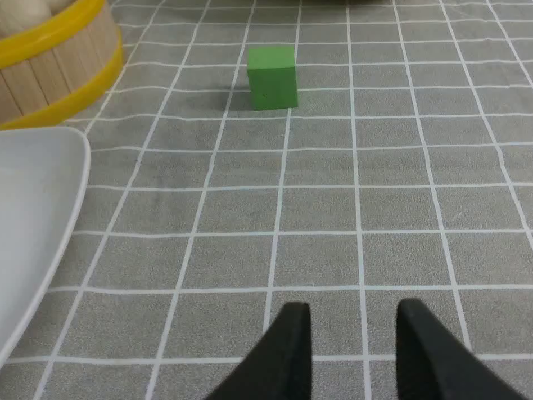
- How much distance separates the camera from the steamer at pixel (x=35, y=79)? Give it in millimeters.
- 343 millimeters
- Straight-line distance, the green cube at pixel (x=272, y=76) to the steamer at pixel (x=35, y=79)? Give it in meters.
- 0.158 meters
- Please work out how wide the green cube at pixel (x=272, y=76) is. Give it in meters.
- 0.034 meters
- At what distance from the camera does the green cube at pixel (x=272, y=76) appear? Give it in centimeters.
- 35.8 centimeters
